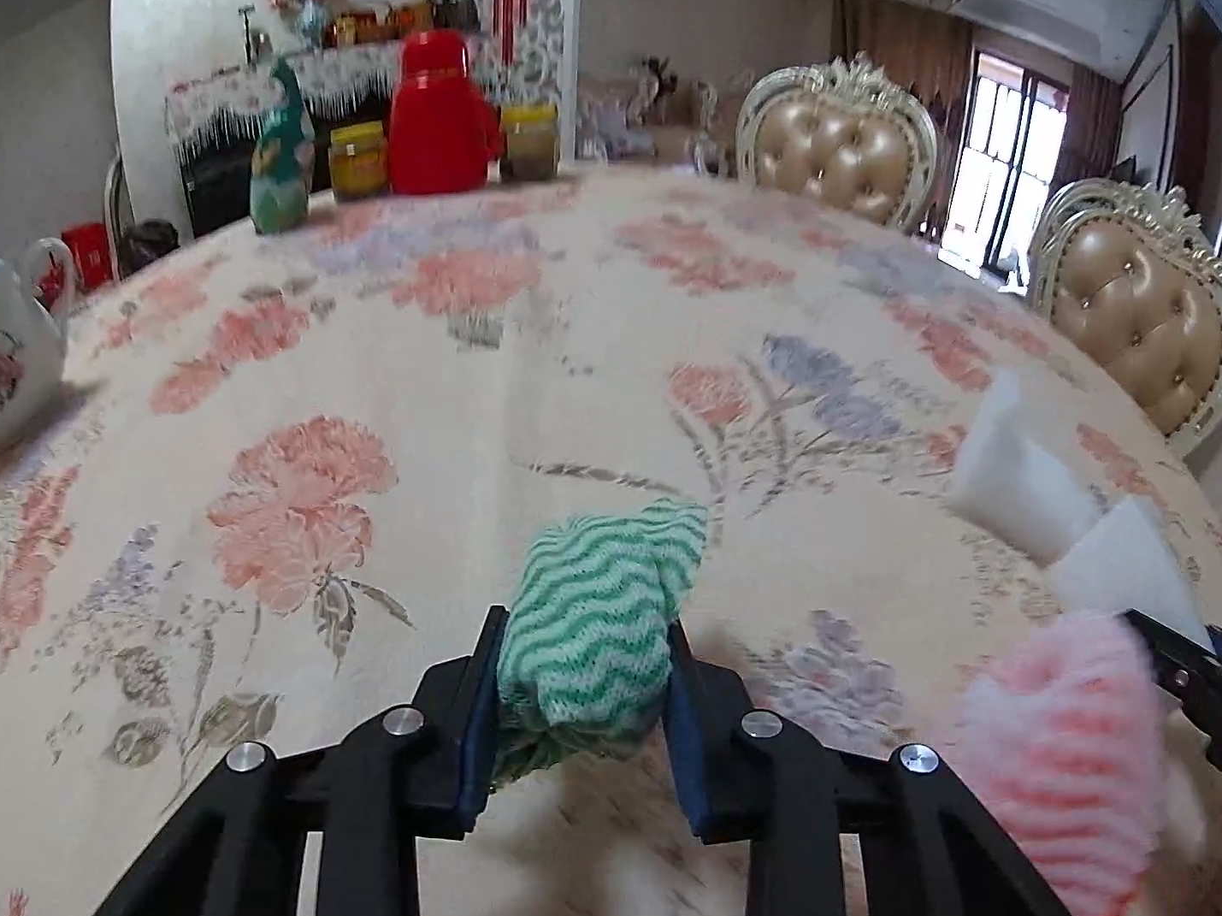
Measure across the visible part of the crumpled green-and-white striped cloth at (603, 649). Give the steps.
True size ≈ 3.3 cm
Opposite edges: (506, 623), (670, 668)
Size in pixels = √((670 - 506)² + (668 - 623)²) = 170 px
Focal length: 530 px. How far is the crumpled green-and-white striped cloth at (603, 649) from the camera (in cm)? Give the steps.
Distance from the camera = focal length · true size / size in pixels = 530 · 3.3 / 170 = 10.3 cm
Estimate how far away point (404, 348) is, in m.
0.293
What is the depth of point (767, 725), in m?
0.075
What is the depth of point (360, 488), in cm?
20.7
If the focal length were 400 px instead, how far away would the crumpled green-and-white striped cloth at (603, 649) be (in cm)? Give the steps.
Distance from the camera = focal length · true size / size in pixels = 400 · 3.3 / 170 = 7.8 cm
